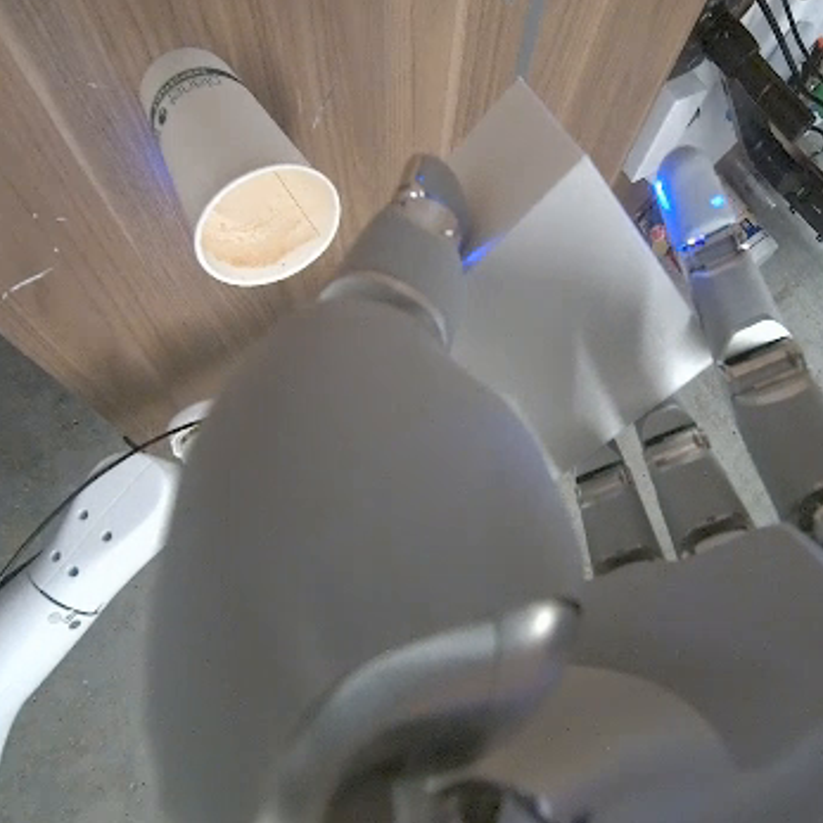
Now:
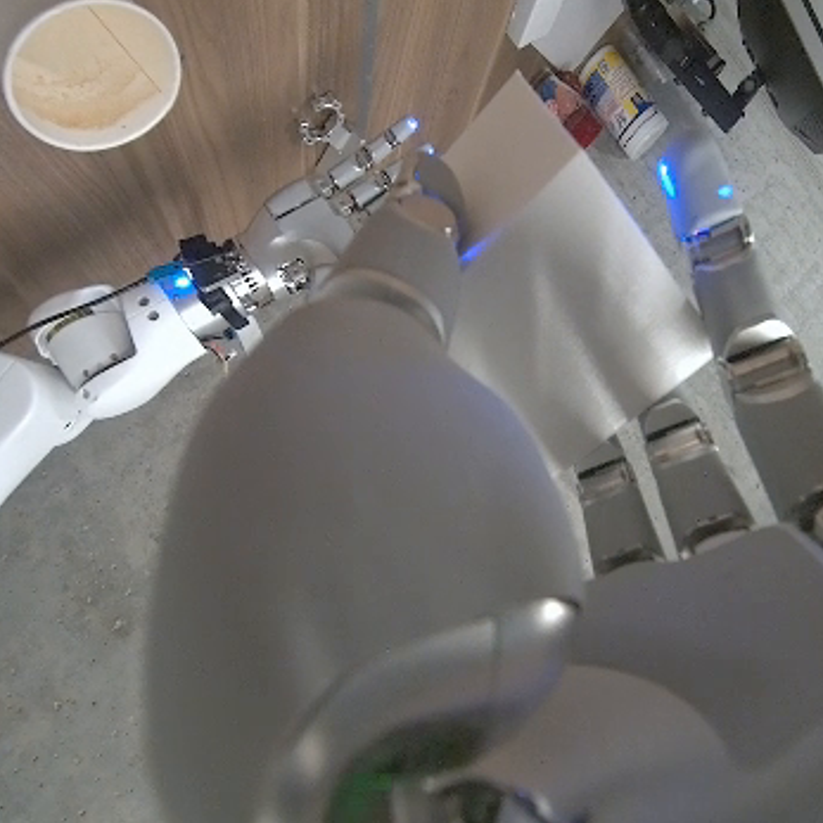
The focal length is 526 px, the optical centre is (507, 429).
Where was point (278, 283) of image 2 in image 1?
hidden
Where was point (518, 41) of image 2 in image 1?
[632, 176]
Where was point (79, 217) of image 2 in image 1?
[231, 330]
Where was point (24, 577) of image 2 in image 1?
[128, 649]
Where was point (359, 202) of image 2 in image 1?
hidden
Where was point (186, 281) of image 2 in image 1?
hidden
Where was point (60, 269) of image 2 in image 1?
[208, 372]
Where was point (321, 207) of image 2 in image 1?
hidden
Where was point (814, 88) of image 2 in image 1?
out of view
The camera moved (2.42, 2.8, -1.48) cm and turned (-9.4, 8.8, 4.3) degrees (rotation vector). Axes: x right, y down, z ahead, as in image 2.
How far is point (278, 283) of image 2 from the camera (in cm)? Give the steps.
In image 1: hidden, so can't triangulate
Depth by eye ≈ 49.0 cm
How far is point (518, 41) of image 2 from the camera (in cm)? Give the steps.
In image 1: (632, 176)
Lens distortion: small, but non-square pixels can throw off triangulation
Depth by eye ≈ 78.6 cm
